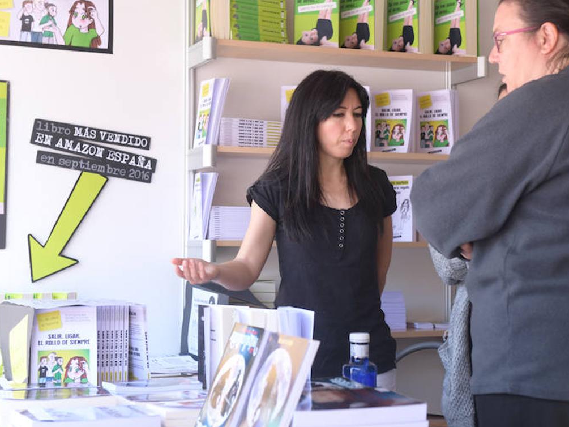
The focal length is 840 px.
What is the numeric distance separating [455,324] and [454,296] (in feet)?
4.23

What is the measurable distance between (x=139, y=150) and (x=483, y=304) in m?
2.02

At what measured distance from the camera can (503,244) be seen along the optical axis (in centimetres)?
153

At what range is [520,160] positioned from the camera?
58.1 inches

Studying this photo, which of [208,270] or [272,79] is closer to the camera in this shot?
[208,270]

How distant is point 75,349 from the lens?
6.79 ft

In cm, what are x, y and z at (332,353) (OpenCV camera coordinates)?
(13, 38, 231)

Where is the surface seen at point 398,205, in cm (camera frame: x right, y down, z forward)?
(47, -3, 345)

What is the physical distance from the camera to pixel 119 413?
1.54 metres

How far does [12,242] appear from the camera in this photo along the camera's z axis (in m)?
3.14

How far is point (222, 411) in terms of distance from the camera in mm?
1418

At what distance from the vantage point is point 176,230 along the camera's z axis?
3348 mm

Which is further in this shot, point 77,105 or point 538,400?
point 77,105

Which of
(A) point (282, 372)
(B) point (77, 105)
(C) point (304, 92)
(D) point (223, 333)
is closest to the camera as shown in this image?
(A) point (282, 372)

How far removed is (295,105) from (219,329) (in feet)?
3.17

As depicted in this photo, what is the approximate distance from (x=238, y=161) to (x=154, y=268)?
55 cm

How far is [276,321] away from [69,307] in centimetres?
74

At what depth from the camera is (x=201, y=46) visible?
3.17 m

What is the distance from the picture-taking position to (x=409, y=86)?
3.70 m

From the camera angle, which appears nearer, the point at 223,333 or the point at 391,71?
the point at 223,333

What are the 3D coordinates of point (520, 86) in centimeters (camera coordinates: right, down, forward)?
(45, -24, 158)

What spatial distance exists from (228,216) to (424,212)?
1.67 metres

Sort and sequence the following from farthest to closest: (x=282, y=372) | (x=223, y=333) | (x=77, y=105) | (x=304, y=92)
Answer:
(x=77, y=105) > (x=304, y=92) > (x=223, y=333) > (x=282, y=372)
